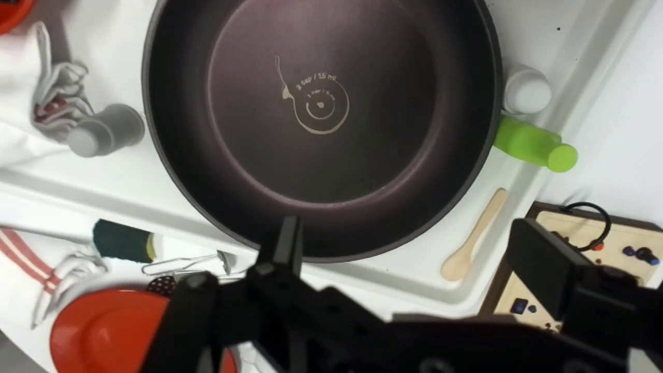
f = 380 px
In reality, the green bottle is 3 centimetres wide.
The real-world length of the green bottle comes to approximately 7 centimetres.
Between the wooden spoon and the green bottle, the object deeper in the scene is the wooden spoon.
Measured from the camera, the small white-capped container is 31 centimetres away.
